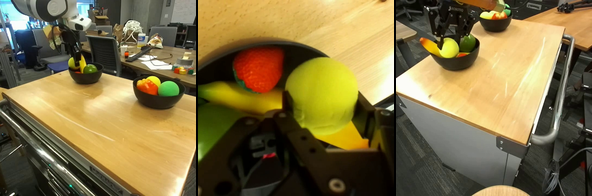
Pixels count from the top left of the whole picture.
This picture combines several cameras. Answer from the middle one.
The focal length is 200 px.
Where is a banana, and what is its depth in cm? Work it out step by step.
Position in the image: (234, 95)
Edge pixels: (230, 107), (234, 82)
Size in pixels = √((234 - 230)² + (107 - 82)²) = 25 px
Actual size ≈ 2.5 cm
Distance = focal length × actual size / size in pixels = 200 × 2.5 / 25 = 20.0 cm
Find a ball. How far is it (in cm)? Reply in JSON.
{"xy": [322, 84], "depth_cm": 14.7}
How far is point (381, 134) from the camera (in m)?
0.10
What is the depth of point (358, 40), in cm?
24.9
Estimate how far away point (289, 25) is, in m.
0.21
